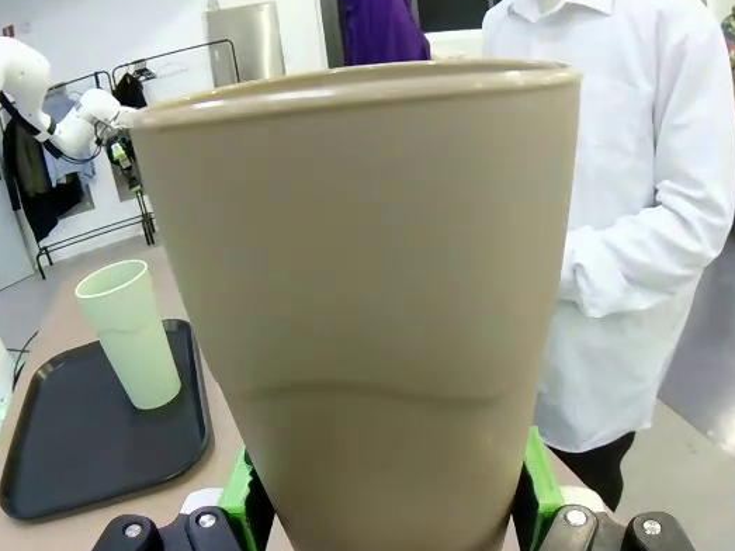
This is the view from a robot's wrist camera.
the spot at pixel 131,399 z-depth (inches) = 22
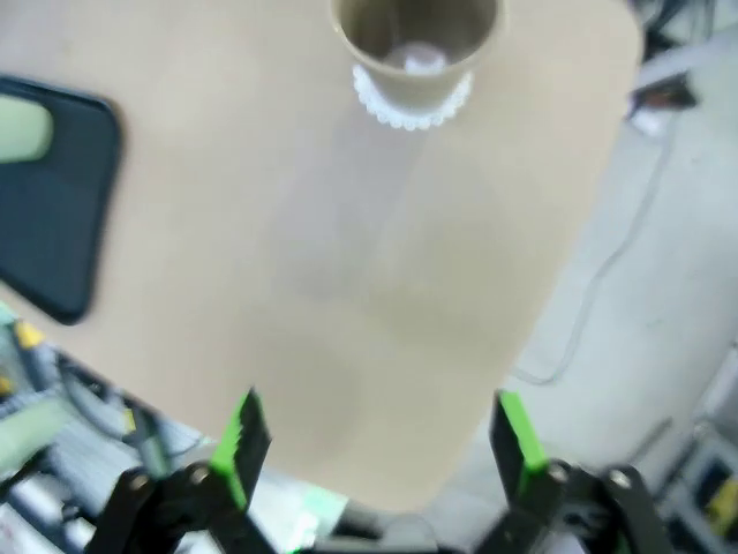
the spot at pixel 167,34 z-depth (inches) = 13
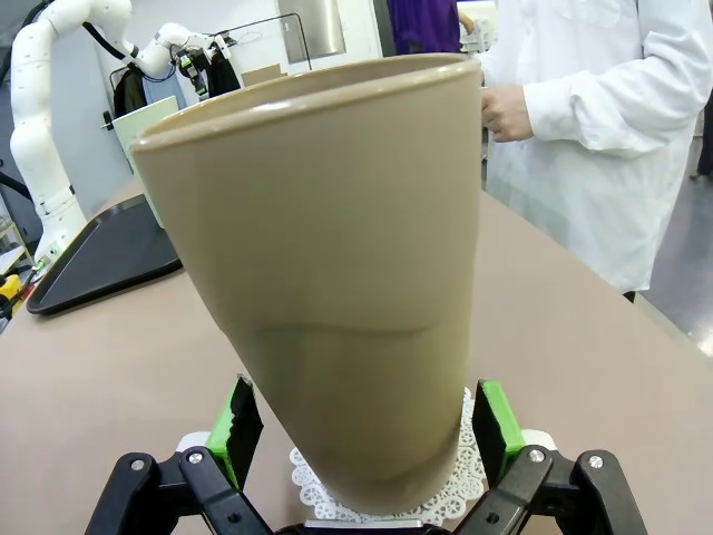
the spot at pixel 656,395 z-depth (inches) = 7
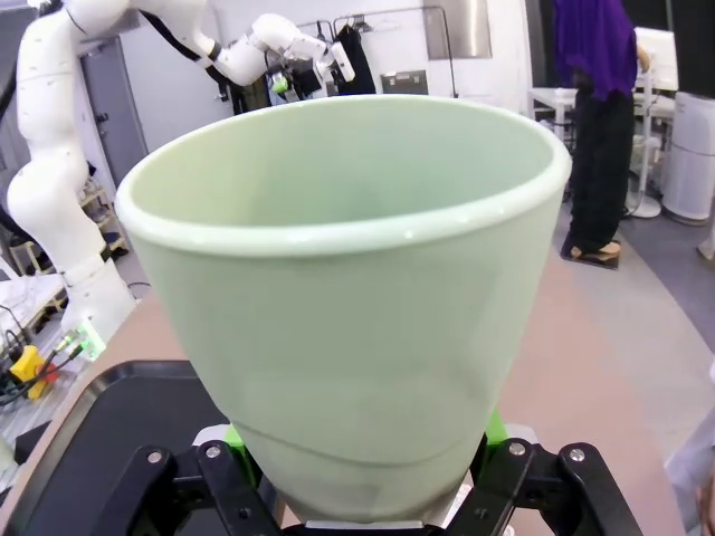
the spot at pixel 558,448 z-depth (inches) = 10
